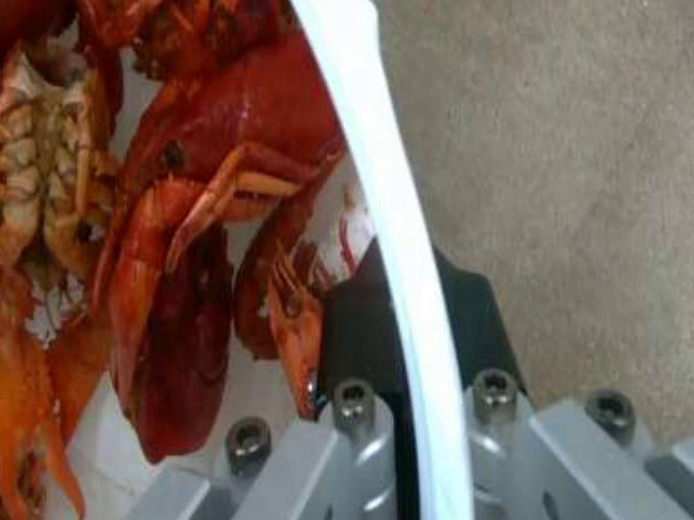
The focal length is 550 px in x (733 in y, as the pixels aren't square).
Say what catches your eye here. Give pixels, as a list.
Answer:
- shrimp (154, 188)

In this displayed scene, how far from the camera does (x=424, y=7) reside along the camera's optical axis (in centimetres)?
69.4

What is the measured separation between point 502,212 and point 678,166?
0.20 m

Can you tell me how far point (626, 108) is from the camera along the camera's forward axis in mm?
634

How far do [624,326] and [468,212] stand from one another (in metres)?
0.21

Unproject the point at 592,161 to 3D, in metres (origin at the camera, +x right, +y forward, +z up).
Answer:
(0.297, 0.650, 0.089)

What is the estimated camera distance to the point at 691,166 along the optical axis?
61.1cm

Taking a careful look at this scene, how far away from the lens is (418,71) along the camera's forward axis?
27.87 inches

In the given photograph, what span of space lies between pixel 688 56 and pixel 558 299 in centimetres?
25.6

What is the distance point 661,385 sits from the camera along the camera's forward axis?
24.75 inches

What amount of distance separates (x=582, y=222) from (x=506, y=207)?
0.298 feet

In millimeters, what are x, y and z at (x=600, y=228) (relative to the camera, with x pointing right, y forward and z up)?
(304, 650, 29)

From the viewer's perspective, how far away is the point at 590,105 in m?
0.65

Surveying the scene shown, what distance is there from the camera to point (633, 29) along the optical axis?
624mm

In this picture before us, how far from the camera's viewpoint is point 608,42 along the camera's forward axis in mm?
634
